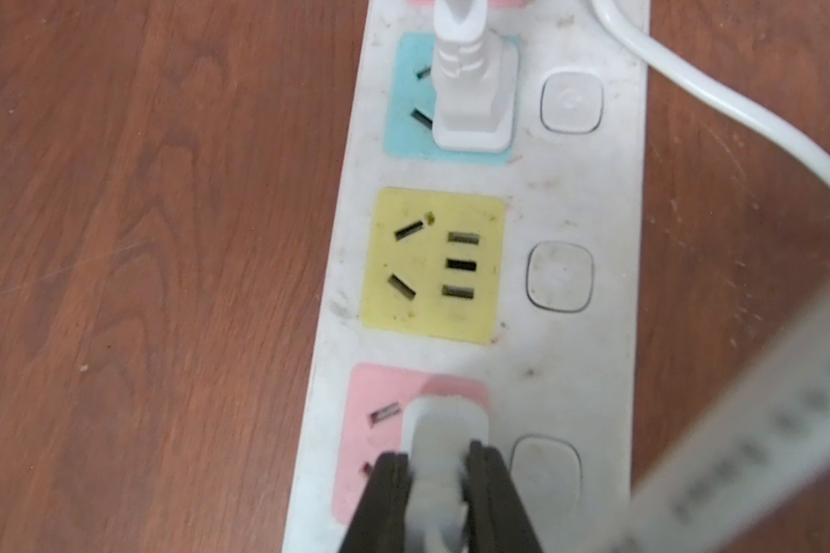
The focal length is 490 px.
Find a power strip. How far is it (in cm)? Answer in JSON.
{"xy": [481, 271], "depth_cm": 12.3}
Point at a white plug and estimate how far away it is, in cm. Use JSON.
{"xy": [472, 57], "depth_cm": 10.8}
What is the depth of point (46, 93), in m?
0.187
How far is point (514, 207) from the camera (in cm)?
12.6
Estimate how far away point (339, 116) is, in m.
0.166
